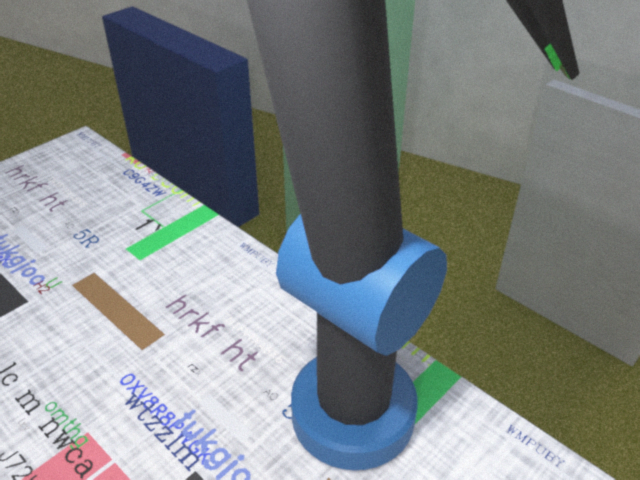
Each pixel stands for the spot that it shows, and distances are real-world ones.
The spot at column 306, row 421 and the spot at column 281, row 155 sit about 212.8 centimetres from each other.
The distance from the camera to the spot at column 306, row 421 is 56.1 centimetres.
The spot at column 356, row 207 is at a depth of 38.5 centimetres.
The depth of the spot at column 363, row 103 is 33.2 centimetres.
Seen from the camera, the spot at column 281, row 155 lies at a depth of 262.6 centimetres.
Straight-line distance, the spot at column 384, row 180 to the spot at column 363, row 103: 6.3 centimetres.
